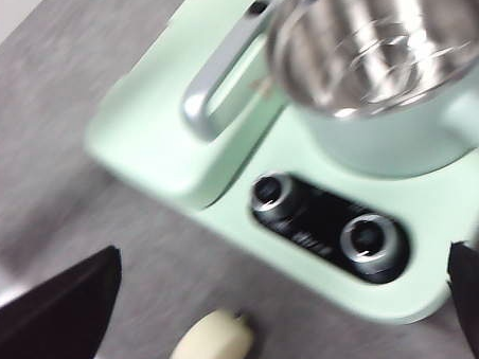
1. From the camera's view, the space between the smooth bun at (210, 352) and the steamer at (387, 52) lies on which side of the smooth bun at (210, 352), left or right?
right
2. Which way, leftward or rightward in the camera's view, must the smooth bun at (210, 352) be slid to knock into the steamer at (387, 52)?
rightward
